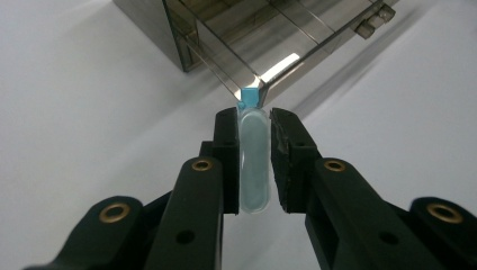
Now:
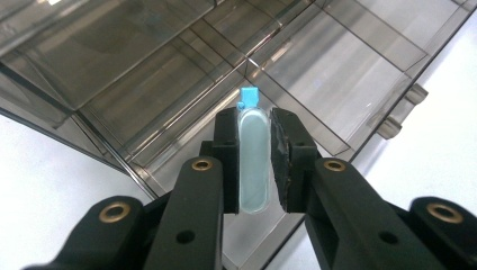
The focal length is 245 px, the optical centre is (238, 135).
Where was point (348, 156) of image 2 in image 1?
[342, 73]
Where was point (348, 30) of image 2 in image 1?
out of view
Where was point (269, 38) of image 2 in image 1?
out of view
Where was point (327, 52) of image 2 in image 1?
[331, 9]
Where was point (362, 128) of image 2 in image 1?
[354, 57]
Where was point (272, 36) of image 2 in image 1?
out of view
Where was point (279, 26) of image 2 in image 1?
out of view
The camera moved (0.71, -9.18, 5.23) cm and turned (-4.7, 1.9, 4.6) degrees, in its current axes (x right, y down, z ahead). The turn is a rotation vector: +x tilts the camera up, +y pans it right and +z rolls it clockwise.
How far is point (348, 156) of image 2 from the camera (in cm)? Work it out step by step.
Same point in image 1: (342, 73)
Lens distortion: small
With the camera's turn undone = (342, 73) rotated by (4.7, -1.9, -4.6) degrees = (329, 44)
Parallax in y = 44 - 156 = -112 px
Pixels from centre = 44 - 135 = -91 px
Depth = (focal length * move down - pixels from centre * move ahead) / parallax = (245 * (-9.18) - (-91) * 5.23) / (-112) = (-2249.1 - (-475.93)) / (-112) = -1773.17 / (-112) = 15.8 cm
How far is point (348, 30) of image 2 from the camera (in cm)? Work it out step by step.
Same point in image 1: out of view, so can't triangulate
Depth ≈ 19.4 cm
